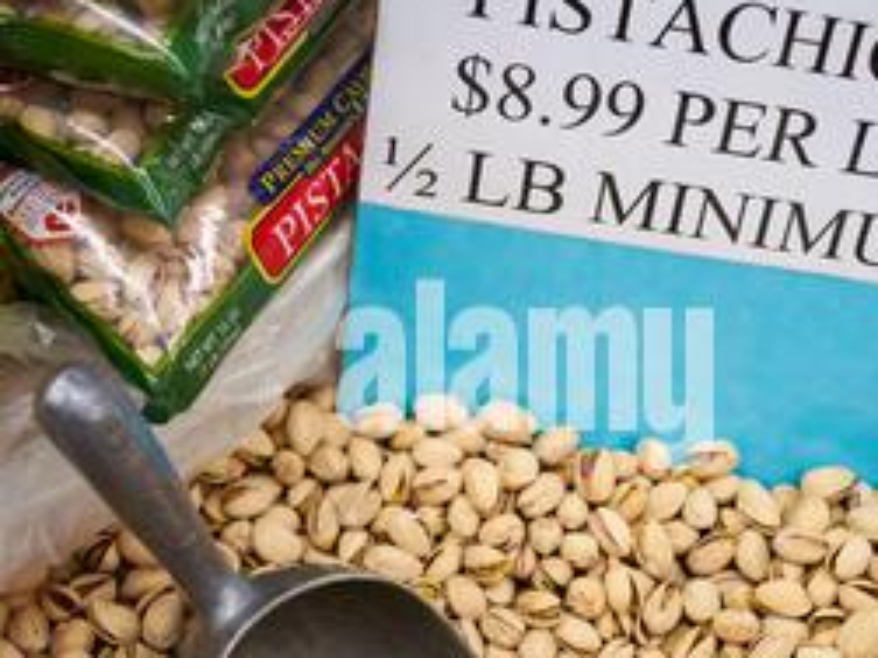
Q1. what depth is pixel column 439, row 64 at
Give it in centimetres. A rough figure will do.
A1. Its depth is about 104 cm.

Q2. Estimate how far from the lens the scoop handle at column 138, row 484 is. Give it in centimetres. A rough figure will do.
A2. Looks like 91 cm.

Q3. How far apart are the scoop handle at column 138, row 484 and the metal scoop at column 271, row 645 in real space, point to point (centimetres)? A rough figure will do.
A3. Estimated: 11 cm.

Q4. How far does the metal scoop at column 271, row 645 lie from the point of view of this shot (centimetres)? A rough figure will do.
A4. Its depth is about 99 cm.

Q5. Let me check the distance from pixel column 239, row 267 to pixel column 439, row 64. Give it in centimetres. A rough figure will do.
A5. ~11 cm

Q6. For this image, determine the depth of pixel column 225, row 484. Give it in centimetres. A rough figure will do.
A6. Depth: 109 cm.

Q7. Kindly provide the distance between pixel column 599, row 446 and pixel column 225, row 484. Give it in centimetres. A rough figure will do.
A7. I get 16 cm.

